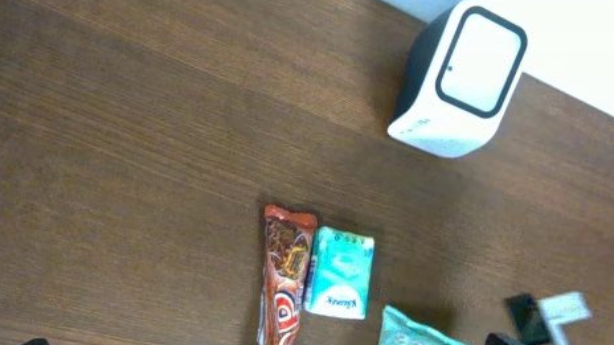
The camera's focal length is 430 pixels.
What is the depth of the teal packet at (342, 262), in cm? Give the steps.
Actual span ≈ 7.4 cm
Endpoints: (333, 316), (347, 233)
Span in pixels = √((347 - 333)² + (316 - 233)²) = 84 px
Depth = focal length · actual span / span in pixels = 430 · 7.4 / 84 = 37.9 cm
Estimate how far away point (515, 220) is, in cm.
48.3
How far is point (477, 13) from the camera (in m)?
0.38
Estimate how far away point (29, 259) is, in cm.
33.5
